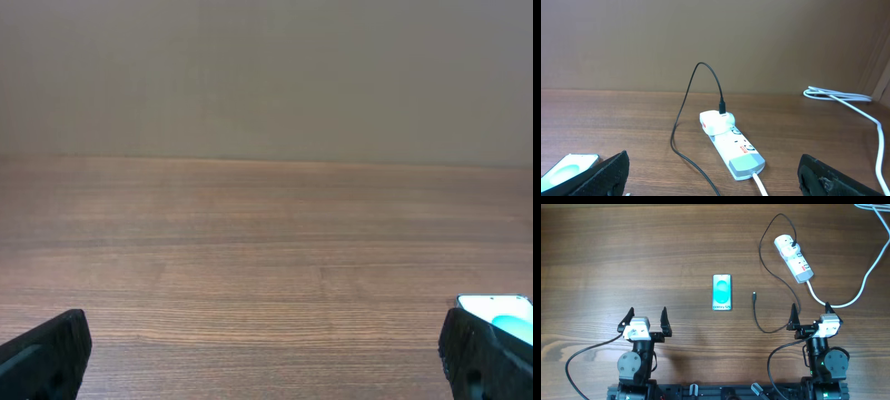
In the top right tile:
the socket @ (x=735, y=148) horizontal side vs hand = right
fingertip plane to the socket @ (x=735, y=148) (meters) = 0.20
